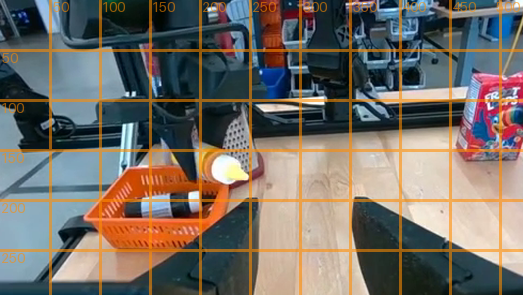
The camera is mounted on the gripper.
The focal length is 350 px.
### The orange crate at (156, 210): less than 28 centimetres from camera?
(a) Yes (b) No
b

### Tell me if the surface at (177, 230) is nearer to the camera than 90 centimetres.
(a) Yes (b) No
a

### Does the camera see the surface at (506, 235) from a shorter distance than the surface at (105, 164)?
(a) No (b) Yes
b

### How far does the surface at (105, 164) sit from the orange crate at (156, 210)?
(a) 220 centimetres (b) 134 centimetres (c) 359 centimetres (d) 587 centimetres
a

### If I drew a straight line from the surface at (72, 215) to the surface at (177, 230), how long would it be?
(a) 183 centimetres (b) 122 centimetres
a

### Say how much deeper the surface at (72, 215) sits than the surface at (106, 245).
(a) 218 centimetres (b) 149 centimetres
b

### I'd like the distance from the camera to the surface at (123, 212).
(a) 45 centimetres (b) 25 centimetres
a

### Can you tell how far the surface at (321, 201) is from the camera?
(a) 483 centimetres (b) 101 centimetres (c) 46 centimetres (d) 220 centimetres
c

